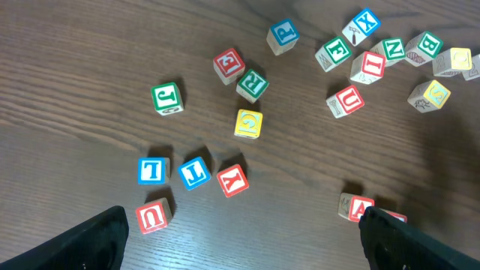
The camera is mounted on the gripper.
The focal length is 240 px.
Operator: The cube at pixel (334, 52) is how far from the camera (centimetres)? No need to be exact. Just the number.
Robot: 31
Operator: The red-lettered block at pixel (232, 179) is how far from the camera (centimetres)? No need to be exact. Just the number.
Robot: 29
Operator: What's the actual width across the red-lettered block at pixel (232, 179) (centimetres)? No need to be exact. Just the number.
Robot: 3
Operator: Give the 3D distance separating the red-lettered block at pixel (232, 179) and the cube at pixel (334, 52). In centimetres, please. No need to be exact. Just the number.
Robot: 20
